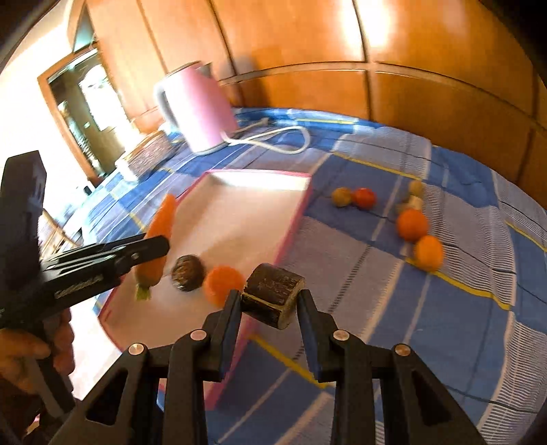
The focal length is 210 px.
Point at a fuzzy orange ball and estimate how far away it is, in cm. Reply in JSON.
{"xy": [222, 282], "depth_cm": 18.7}
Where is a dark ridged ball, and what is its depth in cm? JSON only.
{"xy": [187, 273], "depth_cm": 21.4}
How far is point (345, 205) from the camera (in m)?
0.257
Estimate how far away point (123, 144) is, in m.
3.035
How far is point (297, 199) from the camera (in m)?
0.283
